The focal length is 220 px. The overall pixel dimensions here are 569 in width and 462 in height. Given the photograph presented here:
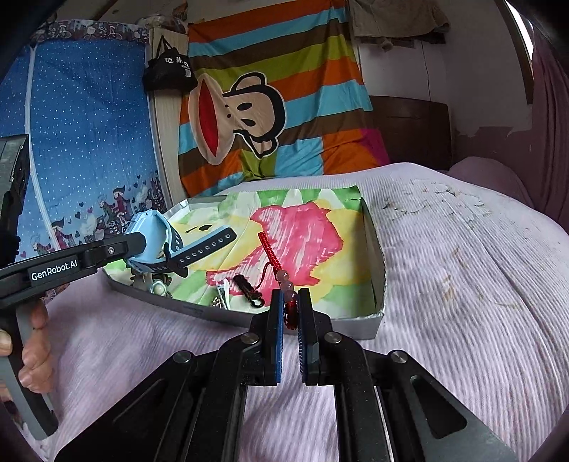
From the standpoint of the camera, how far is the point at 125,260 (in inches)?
5.84

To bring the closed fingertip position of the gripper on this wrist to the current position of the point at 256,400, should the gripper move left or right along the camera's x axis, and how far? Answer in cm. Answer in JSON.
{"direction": "left", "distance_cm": 2.2}

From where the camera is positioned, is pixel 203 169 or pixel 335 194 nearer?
pixel 335 194

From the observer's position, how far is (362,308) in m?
0.19

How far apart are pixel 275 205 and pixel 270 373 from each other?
1.053 ft

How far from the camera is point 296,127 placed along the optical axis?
1.25 metres

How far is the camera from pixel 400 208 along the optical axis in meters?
0.30

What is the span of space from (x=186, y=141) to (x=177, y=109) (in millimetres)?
257

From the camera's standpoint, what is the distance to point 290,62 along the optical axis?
1.16m

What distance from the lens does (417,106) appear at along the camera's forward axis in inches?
44.22

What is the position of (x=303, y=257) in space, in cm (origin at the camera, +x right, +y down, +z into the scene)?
(2.2, 2.2, 27.1)

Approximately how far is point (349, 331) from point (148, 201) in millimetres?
1180

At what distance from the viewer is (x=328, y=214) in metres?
0.33

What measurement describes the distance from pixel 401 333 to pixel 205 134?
144.3 centimetres

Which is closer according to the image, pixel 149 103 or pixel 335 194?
pixel 335 194

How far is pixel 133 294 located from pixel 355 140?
1305mm

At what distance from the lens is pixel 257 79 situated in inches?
48.30

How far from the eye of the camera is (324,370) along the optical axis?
66 millimetres

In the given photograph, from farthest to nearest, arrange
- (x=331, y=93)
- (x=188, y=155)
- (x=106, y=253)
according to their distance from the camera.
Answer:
(x=188, y=155) > (x=331, y=93) > (x=106, y=253)

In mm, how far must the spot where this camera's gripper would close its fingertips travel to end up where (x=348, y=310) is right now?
88

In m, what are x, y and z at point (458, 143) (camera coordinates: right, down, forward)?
(1.232, -0.693, 1.080)

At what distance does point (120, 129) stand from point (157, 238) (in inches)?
41.04

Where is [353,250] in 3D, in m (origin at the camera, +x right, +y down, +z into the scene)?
(0.085, 0.013, 0.266)

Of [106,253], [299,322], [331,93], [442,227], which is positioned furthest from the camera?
[331,93]

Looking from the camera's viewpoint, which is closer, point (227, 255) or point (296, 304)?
point (296, 304)

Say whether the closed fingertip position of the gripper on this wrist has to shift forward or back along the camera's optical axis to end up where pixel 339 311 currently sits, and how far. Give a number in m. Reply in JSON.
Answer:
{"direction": "forward", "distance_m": 0.062}

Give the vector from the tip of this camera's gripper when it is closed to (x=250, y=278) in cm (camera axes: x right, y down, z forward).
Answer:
(-4.1, 0.7, 11.5)
